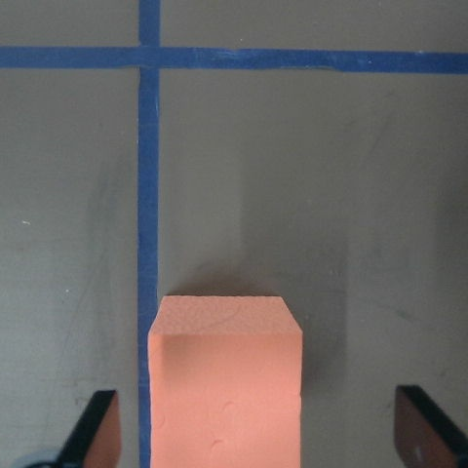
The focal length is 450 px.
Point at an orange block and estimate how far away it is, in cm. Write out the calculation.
Pixel: (225, 355)
Edge pixels: (150, 382), (300, 382)
Apparent span = 300 - 150 = 150 px
Actual span ≈ 5.6 cm
Distance = focal length * actual span / apparent span = 450 * 5.6 / 150 = 16.8 cm
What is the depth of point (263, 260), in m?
0.222
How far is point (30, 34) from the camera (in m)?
0.209
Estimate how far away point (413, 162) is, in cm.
21.7
